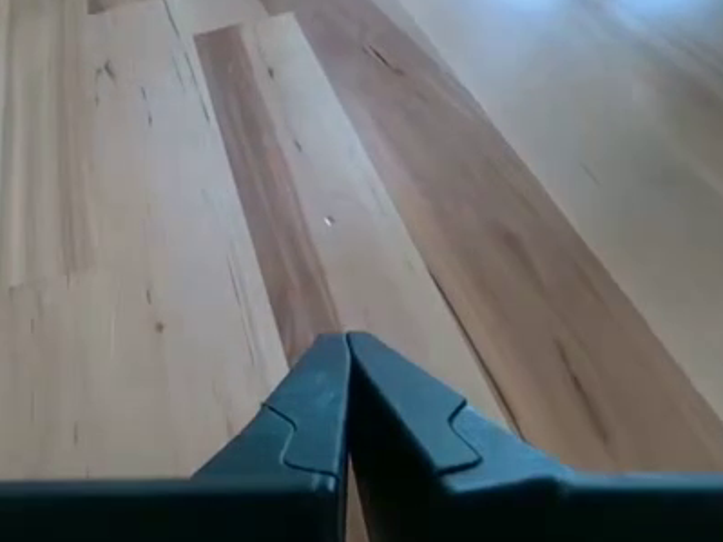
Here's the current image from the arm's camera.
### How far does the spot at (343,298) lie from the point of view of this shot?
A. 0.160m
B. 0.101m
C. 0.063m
A

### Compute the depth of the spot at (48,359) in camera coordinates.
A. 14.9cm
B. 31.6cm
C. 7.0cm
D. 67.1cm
A

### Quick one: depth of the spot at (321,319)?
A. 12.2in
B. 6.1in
B

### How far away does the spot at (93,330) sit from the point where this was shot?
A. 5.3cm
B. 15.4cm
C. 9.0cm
B

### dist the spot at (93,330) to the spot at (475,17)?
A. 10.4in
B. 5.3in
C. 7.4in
C

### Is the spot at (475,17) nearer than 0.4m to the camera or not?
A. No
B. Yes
B

